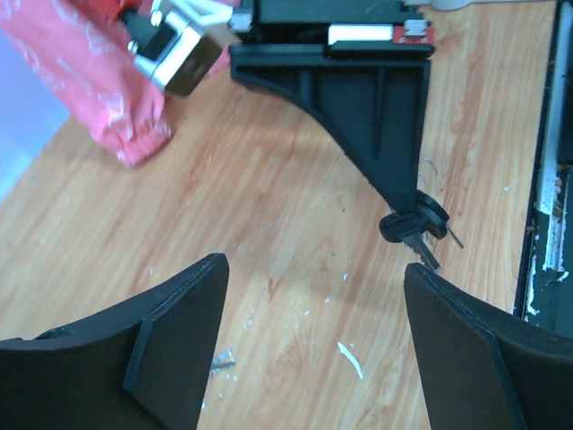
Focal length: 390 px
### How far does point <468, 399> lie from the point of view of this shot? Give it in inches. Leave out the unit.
3

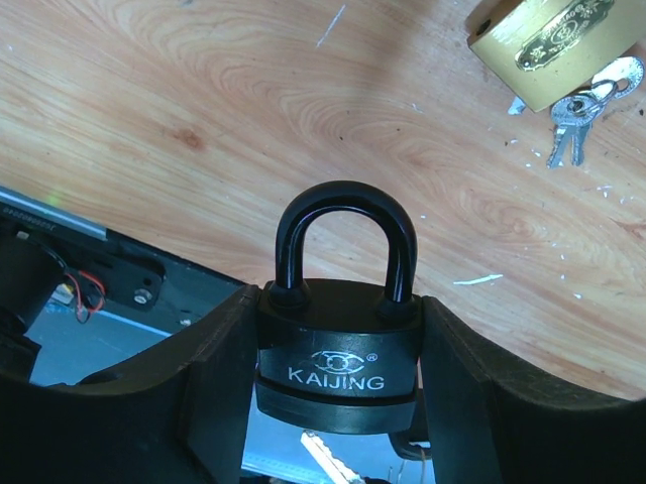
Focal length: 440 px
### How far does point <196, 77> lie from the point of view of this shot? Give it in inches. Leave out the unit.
9

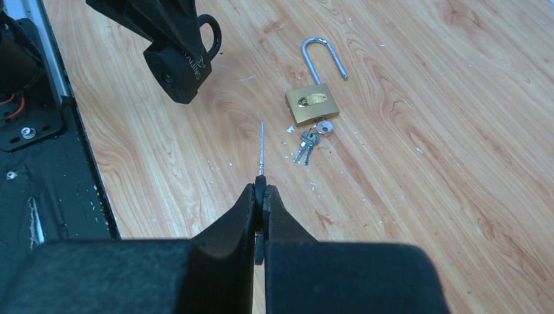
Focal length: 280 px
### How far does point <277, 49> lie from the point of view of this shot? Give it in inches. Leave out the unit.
16

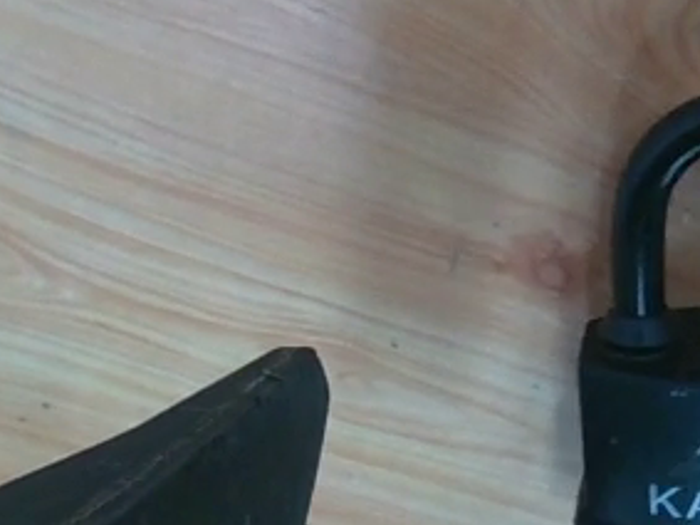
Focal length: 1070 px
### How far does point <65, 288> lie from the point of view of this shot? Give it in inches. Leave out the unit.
8

